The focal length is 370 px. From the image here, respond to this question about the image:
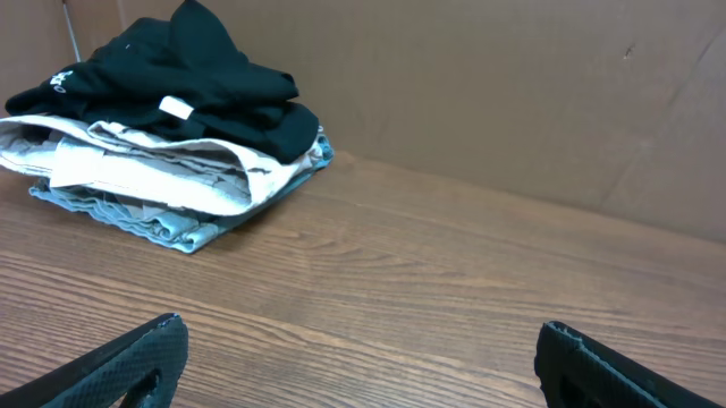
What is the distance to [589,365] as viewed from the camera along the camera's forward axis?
74 mm

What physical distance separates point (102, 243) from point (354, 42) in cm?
39.5

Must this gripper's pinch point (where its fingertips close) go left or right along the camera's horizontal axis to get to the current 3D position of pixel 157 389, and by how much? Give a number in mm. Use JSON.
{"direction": "left", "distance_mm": 46}

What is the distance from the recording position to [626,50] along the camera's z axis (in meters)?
0.491

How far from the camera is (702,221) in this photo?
0.623 m

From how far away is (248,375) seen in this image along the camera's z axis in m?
0.254

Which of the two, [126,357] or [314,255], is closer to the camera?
[126,357]

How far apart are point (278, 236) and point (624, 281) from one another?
1.397 ft

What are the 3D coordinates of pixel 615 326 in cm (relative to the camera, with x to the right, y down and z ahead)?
(26.0, 12.7, 37.8)

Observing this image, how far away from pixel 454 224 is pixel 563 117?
246 mm

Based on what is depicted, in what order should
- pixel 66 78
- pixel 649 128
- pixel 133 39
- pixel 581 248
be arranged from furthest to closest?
pixel 649 128, pixel 581 248, pixel 133 39, pixel 66 78

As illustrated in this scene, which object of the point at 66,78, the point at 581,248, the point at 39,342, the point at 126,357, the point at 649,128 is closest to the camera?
the point at 126,357

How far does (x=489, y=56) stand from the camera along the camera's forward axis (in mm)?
512

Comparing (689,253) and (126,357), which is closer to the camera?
(126,357)

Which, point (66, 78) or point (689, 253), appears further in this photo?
point (689, 253)

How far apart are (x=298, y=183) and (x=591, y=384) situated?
43.9 centimetres

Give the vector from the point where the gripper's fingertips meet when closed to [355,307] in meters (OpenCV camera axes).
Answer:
(-0.007, 0.058, 0.233)

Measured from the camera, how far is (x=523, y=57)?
509 millimetres

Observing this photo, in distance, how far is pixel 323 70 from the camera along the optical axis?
547 mm

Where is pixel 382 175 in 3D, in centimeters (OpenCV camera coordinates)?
(2.8, -4.6, 57.3)

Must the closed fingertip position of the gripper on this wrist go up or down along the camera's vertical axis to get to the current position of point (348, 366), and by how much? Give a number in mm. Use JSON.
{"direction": "down", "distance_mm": 88}

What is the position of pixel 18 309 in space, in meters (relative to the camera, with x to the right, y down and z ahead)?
(-0.245, 0.075, 0.259)

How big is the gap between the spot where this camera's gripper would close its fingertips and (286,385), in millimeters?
190

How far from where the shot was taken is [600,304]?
0.407 metres

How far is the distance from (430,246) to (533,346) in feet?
0.494

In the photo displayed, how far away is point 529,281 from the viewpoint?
1.366 ft

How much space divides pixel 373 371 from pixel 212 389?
0.113m
